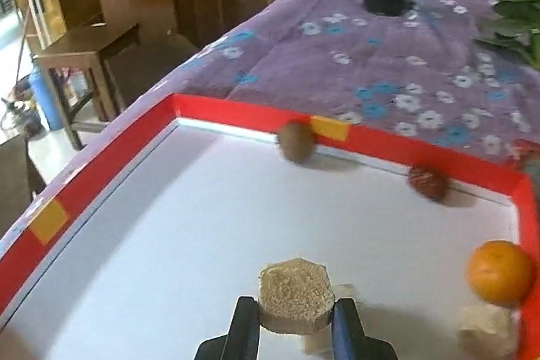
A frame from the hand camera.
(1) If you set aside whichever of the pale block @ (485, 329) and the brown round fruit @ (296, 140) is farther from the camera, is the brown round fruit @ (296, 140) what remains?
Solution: No.
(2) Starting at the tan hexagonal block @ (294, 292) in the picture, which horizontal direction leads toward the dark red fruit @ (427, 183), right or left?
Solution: Right.
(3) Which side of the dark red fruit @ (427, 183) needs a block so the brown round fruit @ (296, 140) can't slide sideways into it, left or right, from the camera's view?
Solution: Left.
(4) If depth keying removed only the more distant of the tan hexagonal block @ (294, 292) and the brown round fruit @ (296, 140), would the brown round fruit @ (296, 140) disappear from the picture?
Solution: Yes.
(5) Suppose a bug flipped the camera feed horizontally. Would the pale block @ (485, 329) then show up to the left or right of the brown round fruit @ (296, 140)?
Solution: Left.
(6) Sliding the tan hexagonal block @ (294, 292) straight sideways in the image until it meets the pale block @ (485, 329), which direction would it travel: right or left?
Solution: Right.
